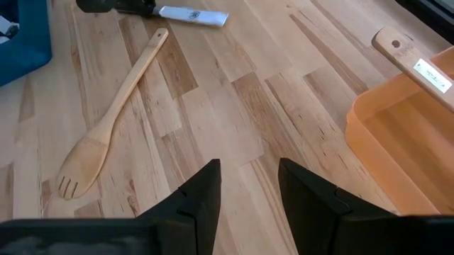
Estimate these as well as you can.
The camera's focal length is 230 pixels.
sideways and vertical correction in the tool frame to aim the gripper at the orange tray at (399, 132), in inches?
right: 7.2 in / down: 1.7 in
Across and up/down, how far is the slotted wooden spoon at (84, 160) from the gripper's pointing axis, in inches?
left: 8.6 in / down: 4.0 in
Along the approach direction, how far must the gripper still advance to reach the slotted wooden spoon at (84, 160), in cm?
18.8 cm
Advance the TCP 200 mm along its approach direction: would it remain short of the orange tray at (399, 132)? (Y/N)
N
